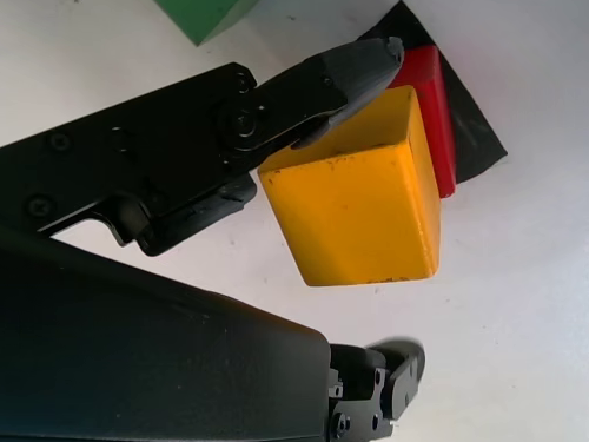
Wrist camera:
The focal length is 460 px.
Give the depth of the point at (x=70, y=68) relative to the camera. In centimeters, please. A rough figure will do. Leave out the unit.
25

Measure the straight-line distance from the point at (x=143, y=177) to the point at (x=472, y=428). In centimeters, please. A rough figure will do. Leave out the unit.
33

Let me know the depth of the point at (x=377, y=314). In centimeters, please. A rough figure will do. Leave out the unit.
29

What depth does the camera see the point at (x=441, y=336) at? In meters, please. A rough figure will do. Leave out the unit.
0.29

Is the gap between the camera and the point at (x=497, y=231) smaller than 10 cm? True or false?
false

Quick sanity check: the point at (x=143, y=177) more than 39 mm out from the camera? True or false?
true

